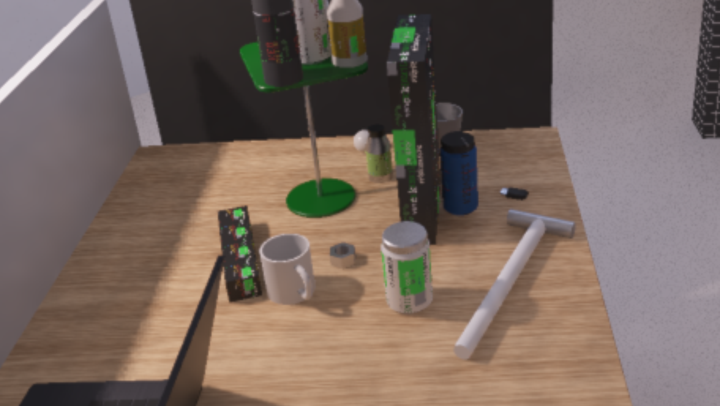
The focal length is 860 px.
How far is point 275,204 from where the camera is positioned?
155.4 cm

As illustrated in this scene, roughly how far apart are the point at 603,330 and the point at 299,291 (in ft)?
1.457

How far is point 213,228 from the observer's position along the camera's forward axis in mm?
1510

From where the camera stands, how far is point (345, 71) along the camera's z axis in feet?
4.393

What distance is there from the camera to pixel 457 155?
1399 millimetres

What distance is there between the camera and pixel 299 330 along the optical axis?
4.137 feet

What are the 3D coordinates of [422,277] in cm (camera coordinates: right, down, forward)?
(9.0, 10.4, 123.2)

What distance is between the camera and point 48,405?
1176mm

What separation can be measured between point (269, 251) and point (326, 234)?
0.153 meters

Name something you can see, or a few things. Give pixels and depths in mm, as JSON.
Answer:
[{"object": "mug", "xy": [291, 274], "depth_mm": 1285}, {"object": "bottle", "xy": [346, 27], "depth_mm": 1317}]

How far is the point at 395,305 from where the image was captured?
49.58 inches

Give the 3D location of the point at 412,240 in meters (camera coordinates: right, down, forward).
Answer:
(0.075, 0.052, 1.207)

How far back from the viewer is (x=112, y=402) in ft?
3.823
